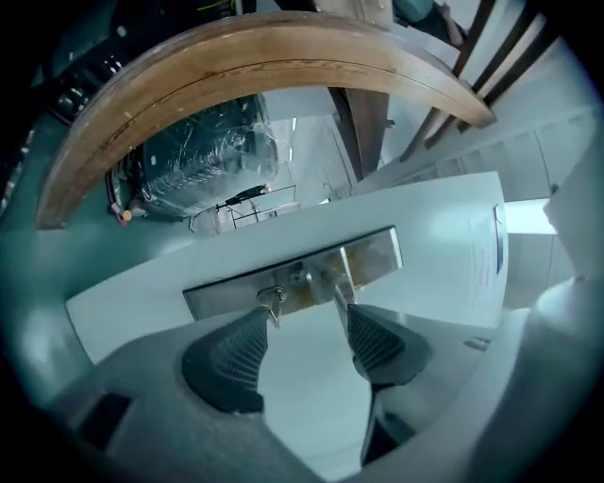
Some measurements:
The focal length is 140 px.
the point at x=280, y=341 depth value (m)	0.181
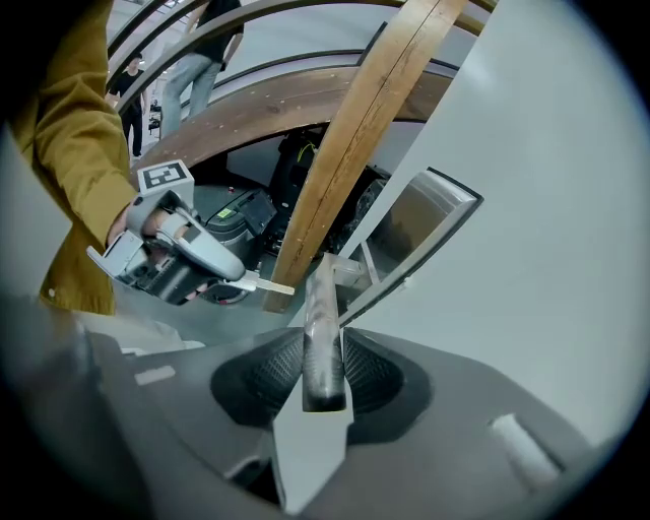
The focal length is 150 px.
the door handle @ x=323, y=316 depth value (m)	0.117
